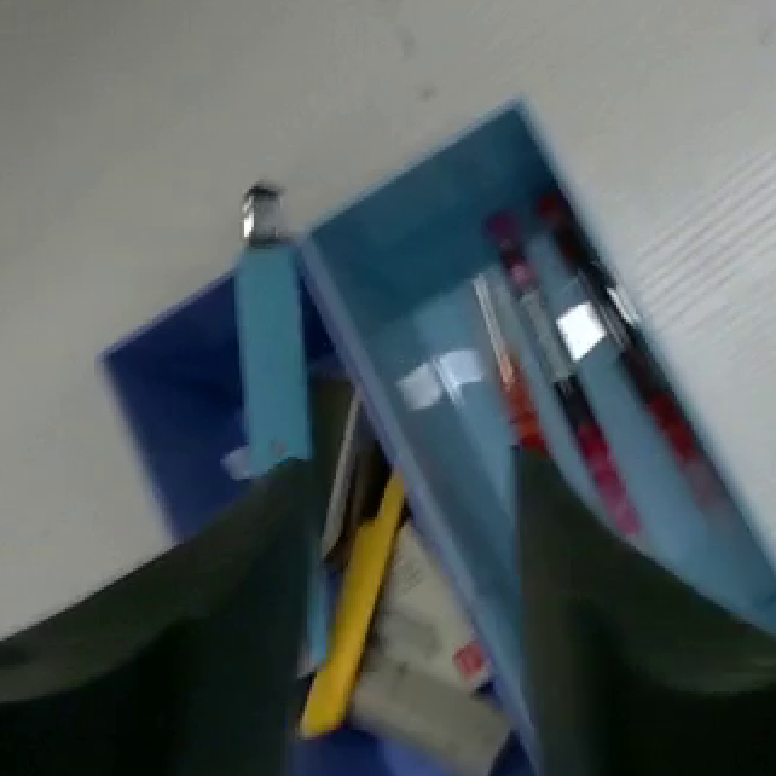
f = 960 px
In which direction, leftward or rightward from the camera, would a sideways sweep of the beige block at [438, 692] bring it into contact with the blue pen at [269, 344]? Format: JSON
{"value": "leftward"}
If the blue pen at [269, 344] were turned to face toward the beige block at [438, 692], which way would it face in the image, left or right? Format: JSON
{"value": "right"}
